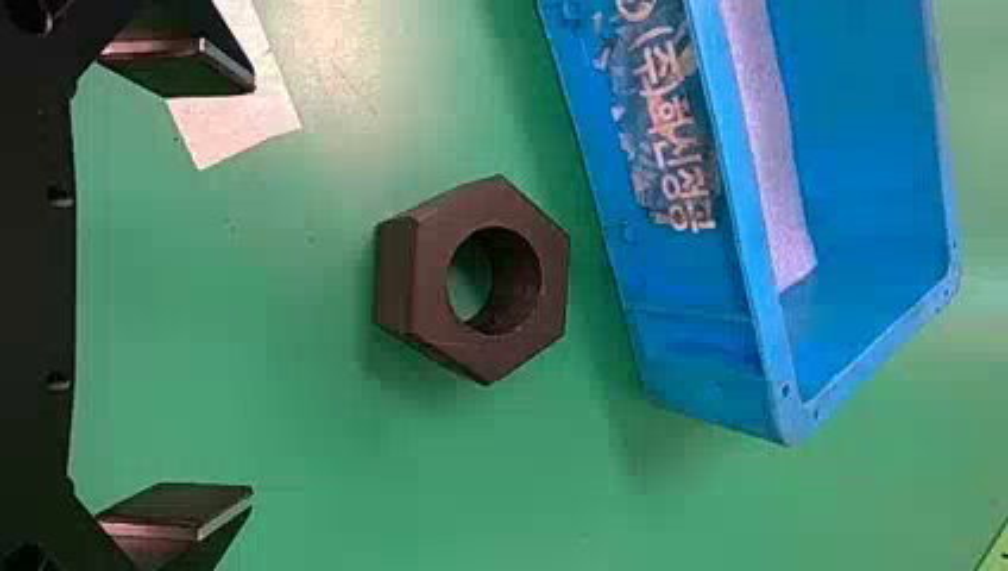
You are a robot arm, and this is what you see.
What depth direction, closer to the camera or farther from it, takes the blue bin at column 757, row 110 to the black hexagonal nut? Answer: closer
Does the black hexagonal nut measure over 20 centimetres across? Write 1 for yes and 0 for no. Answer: 0
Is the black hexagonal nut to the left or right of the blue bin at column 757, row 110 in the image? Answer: left
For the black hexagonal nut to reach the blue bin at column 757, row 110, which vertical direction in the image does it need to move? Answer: up
